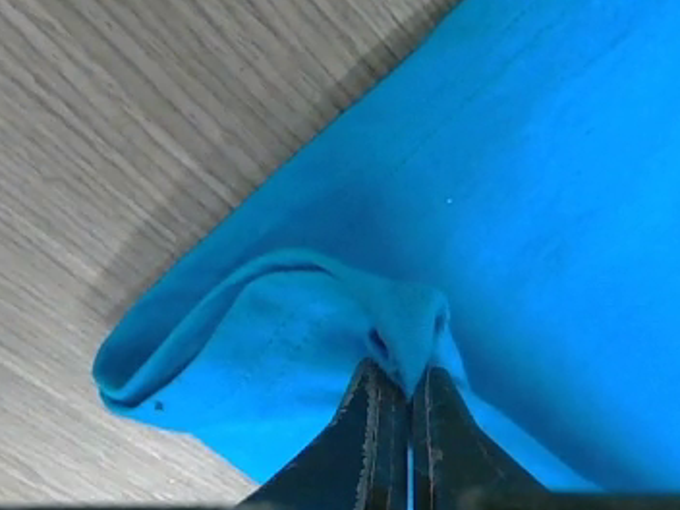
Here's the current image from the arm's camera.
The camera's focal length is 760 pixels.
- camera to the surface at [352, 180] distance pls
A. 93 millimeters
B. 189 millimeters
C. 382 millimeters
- B. 189 millimeters
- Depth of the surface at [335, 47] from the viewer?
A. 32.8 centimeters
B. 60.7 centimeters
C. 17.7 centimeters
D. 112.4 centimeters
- C. 17.7 centimeters
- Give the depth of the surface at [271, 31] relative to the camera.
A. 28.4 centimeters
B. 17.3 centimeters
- B. 17.3 centimeters
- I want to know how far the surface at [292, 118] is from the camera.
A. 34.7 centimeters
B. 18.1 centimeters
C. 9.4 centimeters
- B. 18.1 centimeters
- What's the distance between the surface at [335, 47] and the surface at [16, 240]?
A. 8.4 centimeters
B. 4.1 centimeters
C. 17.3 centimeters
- A. 8.4 centimeters
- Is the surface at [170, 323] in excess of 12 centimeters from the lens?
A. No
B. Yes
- B. Yes
